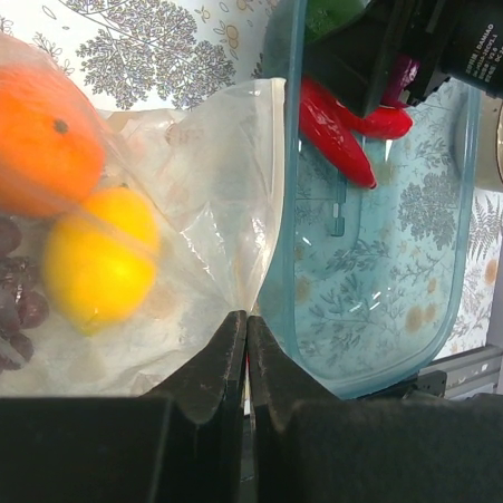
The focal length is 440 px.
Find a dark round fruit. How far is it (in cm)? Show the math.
Position in the image: (34, 309)
Endpoints: (33, 291), (33, 327)
Size in the image = 327 - 291 = 36 px
Real size ≈ 2.1 cm
Depth = focal length × real size / size in the image = 440 × 2.1 / 36 = 25.7 cm
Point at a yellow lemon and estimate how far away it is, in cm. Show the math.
Position in the image: (100, 245)
Endpoints: (50, 298), (156, 224)
Size in the image = √((156 - 50)² + (298 - 224)²) = 129 px
Real size ≈ 7.7 cm
Depth = focal length × real size / size in the image = 440 × 7.7 / 129 = 26.3 cm
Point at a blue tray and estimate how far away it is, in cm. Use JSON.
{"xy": [361, 292], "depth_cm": 48.5}
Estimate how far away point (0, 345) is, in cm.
23.8
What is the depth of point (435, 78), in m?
0.29
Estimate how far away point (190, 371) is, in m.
0.09
